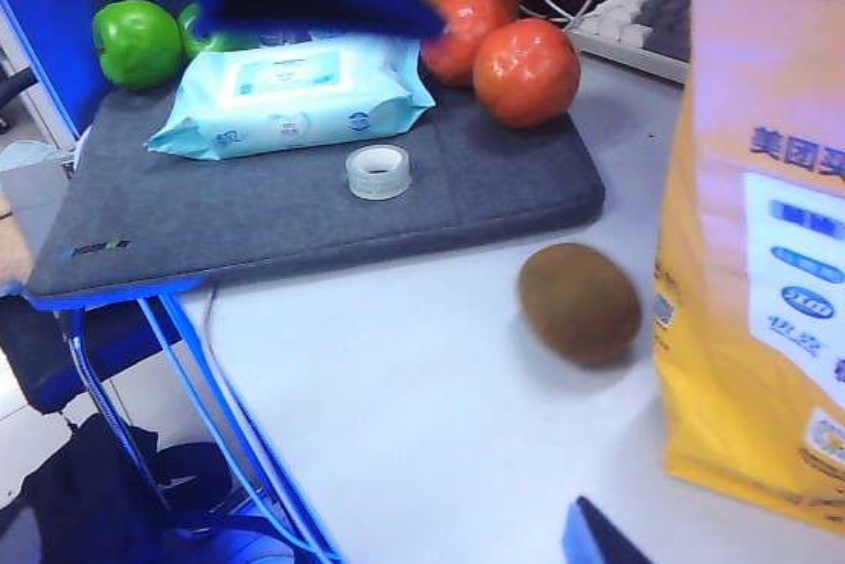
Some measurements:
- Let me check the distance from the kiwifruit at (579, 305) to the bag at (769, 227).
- 6.9 inches
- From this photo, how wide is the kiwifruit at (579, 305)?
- 2.7 inches
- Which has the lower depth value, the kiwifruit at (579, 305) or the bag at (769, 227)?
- The bag
